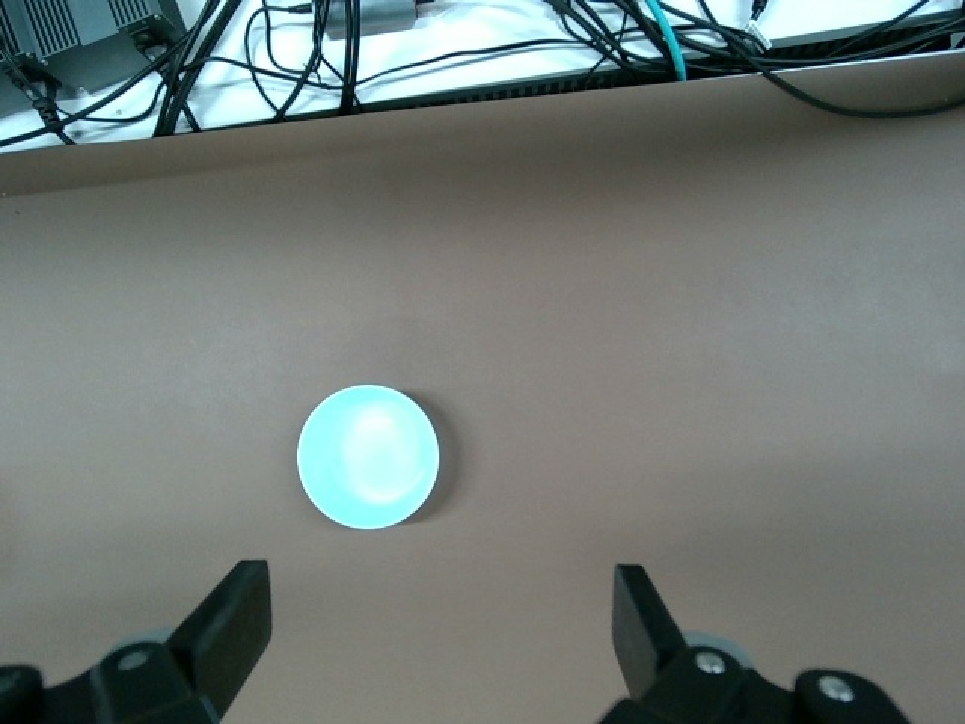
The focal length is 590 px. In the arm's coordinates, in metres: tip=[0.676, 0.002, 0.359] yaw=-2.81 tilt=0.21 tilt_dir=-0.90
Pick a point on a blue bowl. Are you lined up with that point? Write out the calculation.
Blue bowl: pixel (368, 454)
Where the gripper would land: (500, 464)
Error right in the picture ≈ -0.117 m
Error up in the picture ≈ 0.011 m
Picture right, in the arm's axes = (cos(yaw), sin(yaw)) = (cos(-2.81), sin(-2.81)) = (-0.946, -0.326)
Picture up, in the arm's axes = (-sin(yaw), cos(yaw)) = (0.326, -0.946)
Move = error right × picture right + error up × picture up = -0.117 × (-0.946, -0.326) + 0.011 × (0.326, -0.946) = (0.114, 0.028) m
Goal = tip + move = (0.676, 0.002) + (0.114, 0.028) = (0.790, 0.030) m
Distance to move = √(0.114² + 0.028²) = 0.117 m
Lined up (within 0.02 m)? 0.117 ≥ 0.02, so no
